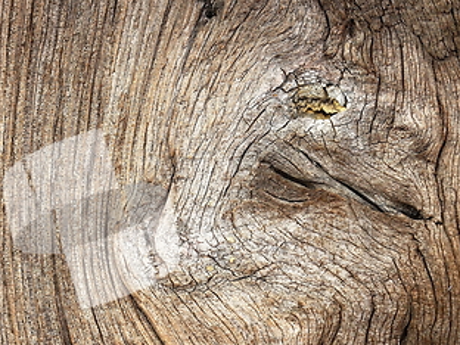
1. Looking at this photo, what's the depth of pixel (177, 285)?
[a] 15.2 centimetres
[b] 8.4 centimetres
[c] 4.7 centimetres
[d] 27.5 centimetres
[d]
2. How far away from the viewer does the wood knot at (317, 100) sit?
[a] 27.1 centimetres
[b] 12.8 centimetres
[a]
3. How far does the camera sit from pixel (305, 96)?
[a] 41.4 centimetres
[b] 27.1 centimetres
[c] 17.7 centimetres
[d] 11.6 centimetres
[b]
